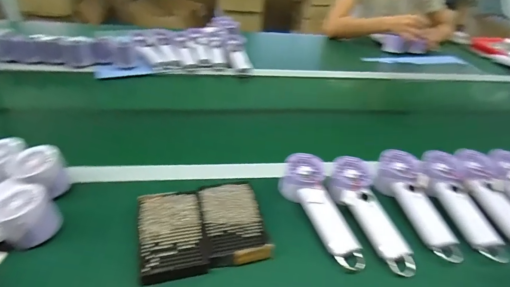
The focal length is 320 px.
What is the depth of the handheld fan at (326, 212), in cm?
50.8
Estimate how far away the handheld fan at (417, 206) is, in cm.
53.1
